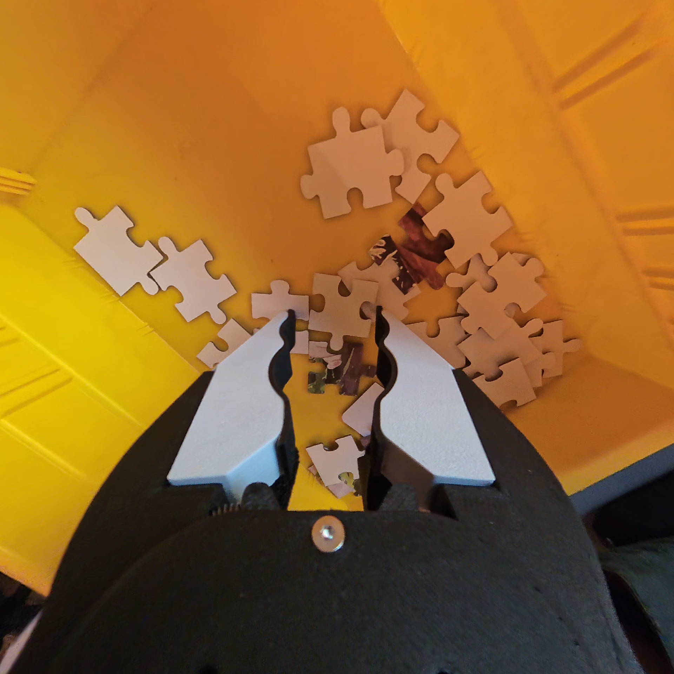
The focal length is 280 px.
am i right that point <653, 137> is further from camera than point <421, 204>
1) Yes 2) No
2)

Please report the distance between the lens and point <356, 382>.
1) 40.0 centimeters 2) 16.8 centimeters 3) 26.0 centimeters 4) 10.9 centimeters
2)

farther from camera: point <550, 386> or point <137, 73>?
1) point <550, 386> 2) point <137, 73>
1)

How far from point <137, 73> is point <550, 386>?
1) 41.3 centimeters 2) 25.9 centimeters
2)

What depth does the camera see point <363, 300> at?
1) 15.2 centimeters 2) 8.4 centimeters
1)

